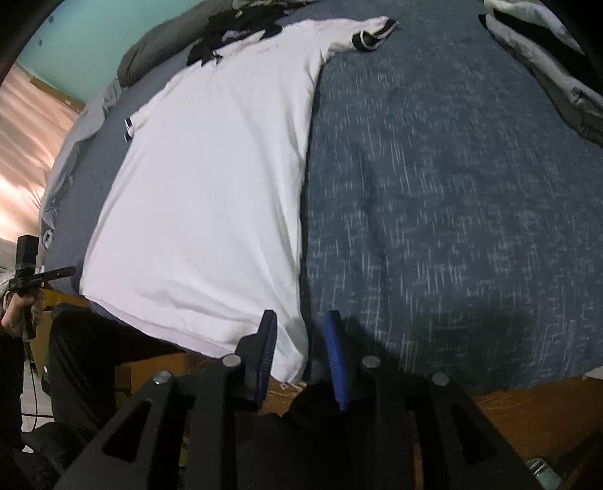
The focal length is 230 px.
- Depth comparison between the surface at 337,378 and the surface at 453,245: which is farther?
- the surface at 453,245
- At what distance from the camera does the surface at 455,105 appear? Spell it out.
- fifteen centimetres
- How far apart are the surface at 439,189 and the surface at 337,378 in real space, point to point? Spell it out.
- fourteen centimetres
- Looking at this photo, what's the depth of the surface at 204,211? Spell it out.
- twenty-two centimetres
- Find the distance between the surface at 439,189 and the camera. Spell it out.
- fourteen centimetres
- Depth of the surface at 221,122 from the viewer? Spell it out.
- twenty-seven centimetres
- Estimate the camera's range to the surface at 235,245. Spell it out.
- nineteen centimetres
